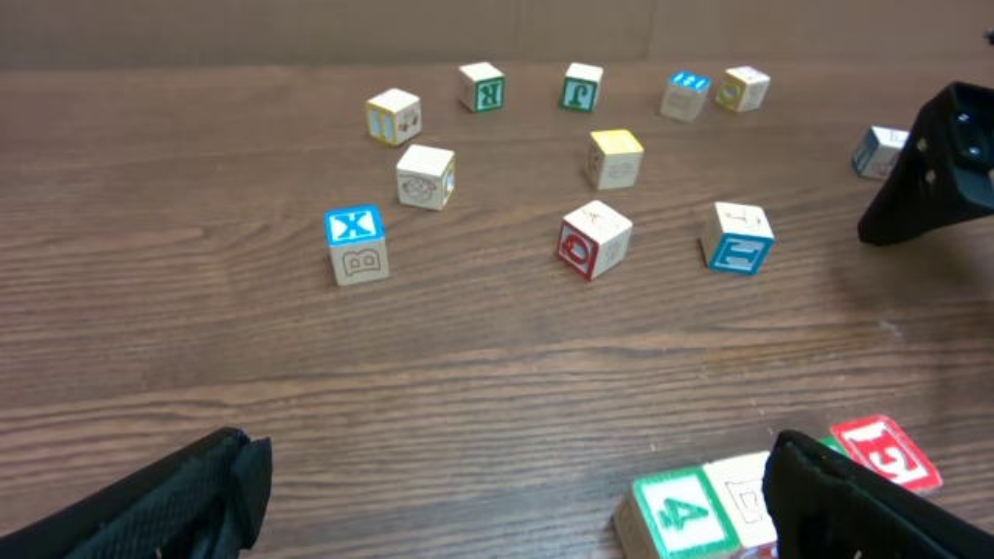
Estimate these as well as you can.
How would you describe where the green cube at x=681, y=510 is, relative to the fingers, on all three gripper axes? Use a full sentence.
Travel 6.3 cm to the right, 7.4 cm down and 4.9 cm forward.
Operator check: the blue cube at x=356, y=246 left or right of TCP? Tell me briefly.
Looks like left.
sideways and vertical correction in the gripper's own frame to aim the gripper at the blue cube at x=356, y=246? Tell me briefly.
Shift 7.5 cm to the left and 2.9 cm down.
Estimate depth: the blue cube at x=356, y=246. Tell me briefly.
Somewhere near 26.8 cm.
